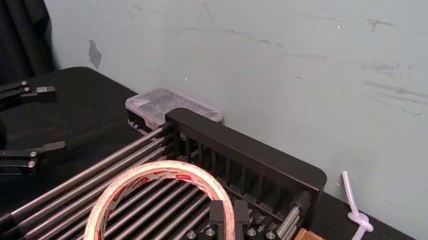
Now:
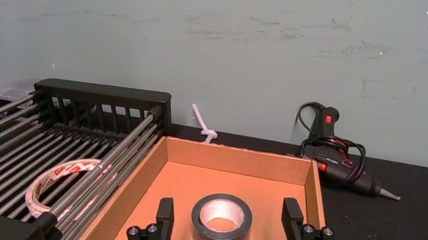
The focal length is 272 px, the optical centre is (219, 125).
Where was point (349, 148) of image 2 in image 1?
out of view
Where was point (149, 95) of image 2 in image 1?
[296, 167]
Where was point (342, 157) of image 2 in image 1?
out of view
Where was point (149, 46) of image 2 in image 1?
[303, 88]
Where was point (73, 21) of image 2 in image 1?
[216, 40]
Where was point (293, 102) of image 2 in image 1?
out of view
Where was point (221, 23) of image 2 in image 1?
out of view
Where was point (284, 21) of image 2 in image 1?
out of view
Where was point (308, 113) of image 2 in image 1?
out of view
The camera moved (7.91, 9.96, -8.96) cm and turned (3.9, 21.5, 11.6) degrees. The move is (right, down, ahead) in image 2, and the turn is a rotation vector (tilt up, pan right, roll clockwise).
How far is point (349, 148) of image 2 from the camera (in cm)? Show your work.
Same point in image 1: out of view, so can't triangulate
Estimated depth ≈ 41.4 cm
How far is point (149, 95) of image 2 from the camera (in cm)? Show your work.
Same point in image 1: (296, 167)
Lens distortion: small
With the camera's turn undone = (296, 167) rotated by (-3.9, -21.5, -11.6) degrees = (201, 178)
Parallax in y = 178 − 95 = 83 px
Pixels from centre = 178 − 125 = 53 px
Depth = (focal length × move down − pixels from centre × move ahead) / parallax = (272 × 9.96 − 53 × (-8.96)) / 83 = (2709.12 − (-474.88)) / 83 = 3184 / 83 = 38.4 cm
